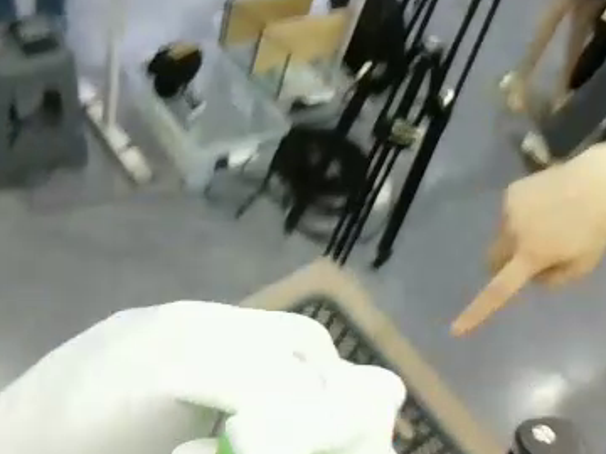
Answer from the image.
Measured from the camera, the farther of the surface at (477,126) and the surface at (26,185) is the surface at (477,126).
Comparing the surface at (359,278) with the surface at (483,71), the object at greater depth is the surface at (483,71).
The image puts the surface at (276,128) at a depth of 2.01 meters.
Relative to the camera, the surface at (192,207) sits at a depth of 1.86 meters.
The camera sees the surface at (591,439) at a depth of 1.68 meters.
